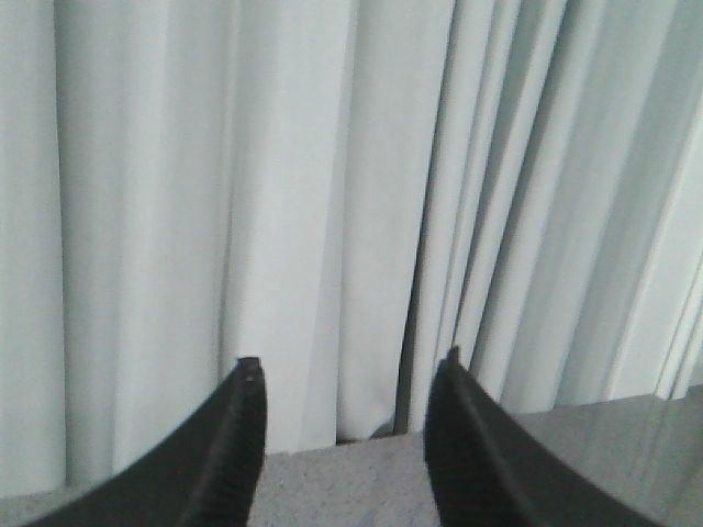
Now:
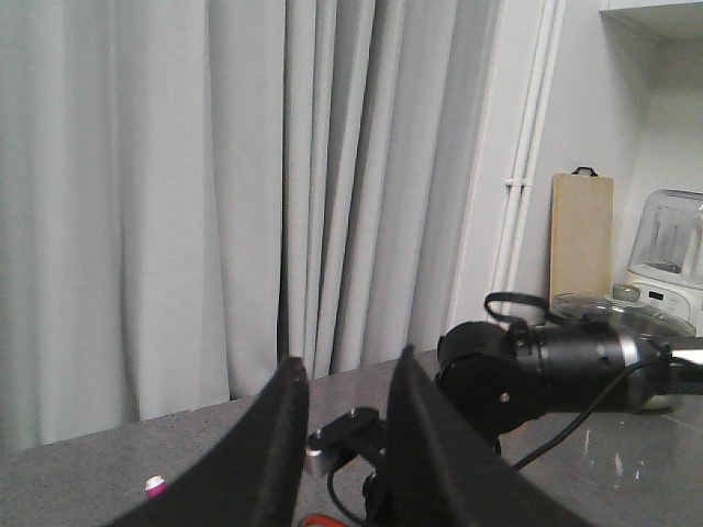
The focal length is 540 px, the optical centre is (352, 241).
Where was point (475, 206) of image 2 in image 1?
[670, 226]
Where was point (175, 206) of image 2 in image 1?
[294, 197]
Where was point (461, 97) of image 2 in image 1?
[673, 79]
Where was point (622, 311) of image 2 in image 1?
out of view
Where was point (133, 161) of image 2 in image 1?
[249, 136]
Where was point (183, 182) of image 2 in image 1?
[308, 167]
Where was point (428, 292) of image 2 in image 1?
[594, 330]
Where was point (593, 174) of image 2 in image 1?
out of view
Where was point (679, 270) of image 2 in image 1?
out of view
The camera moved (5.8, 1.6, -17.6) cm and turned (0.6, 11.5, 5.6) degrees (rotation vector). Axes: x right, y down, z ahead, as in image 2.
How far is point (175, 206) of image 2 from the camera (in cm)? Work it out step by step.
Same point in image 1: (294, 197)
Lens distortion: small
With the camera's turn undone = (294, 197) rotated by (-0.6, -11.5, -5.6) degrees = (177, 212)
Shift in y = 212 - 206 = 6 px, too small to triangulate
Depth: about 68.3 cm
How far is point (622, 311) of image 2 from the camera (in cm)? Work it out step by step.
Same point in image 1: out of view, so can't triangulate
Depth: about 98.9 cm
